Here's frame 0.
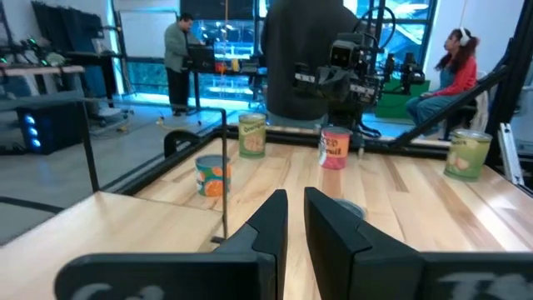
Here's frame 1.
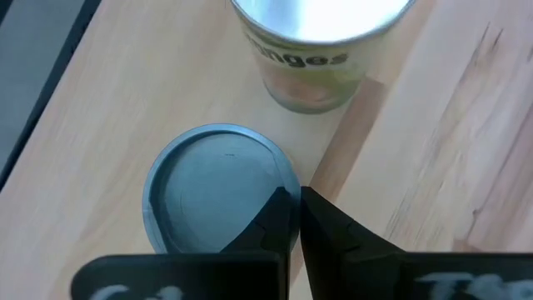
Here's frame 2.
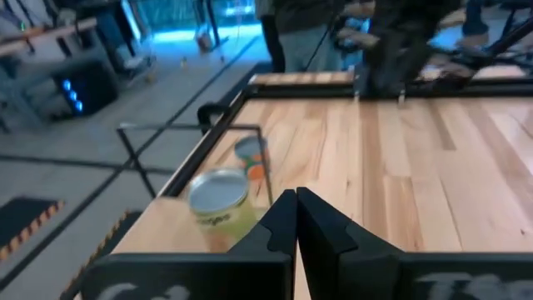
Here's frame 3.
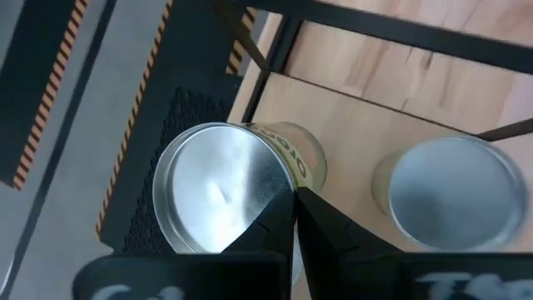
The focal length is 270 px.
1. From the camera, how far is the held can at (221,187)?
The camera is 13 cm from the held can at (221,187).
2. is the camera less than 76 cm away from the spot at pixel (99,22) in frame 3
no
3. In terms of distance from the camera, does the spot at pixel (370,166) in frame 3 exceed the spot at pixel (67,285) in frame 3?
no
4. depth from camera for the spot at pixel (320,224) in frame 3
7 cm or so.
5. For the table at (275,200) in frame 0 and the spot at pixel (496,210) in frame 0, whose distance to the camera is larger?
I'd go with the spot at pixel (496,210) in frame 0.
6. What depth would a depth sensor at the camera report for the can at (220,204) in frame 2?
27 cm.
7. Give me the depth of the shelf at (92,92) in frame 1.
About 19 cm.
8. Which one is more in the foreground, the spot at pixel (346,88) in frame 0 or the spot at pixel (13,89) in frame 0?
The spot at pixel (346,88) in frame 0 is closer to the camera.
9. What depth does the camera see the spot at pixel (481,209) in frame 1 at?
About 20 cm from the camera.
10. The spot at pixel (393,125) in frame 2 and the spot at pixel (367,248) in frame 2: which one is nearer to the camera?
The spot at pixel (367,248) in frame 2 is closer.
